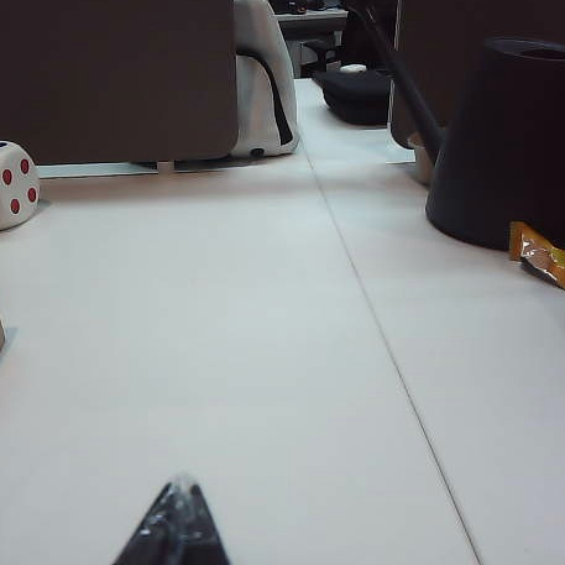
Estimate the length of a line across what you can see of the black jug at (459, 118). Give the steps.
Real size ≈ 17.3 cm
Opposite edges: (427, 215), (486, 40)
Apparent size = √((486 − 427)² + (215 − 40)²) = 185 px
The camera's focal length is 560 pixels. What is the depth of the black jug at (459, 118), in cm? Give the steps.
Distance = focal length × real size / apparent size = 560 × 17.3 / 185 = 52.4 cm
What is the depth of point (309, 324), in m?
0.428
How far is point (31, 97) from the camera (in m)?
0.710
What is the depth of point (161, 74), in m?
0.698
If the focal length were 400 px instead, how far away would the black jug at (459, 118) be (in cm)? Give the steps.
Distance = focal length × real size / apparent size = 400 × 17.3 / 185 = 37.4 cm
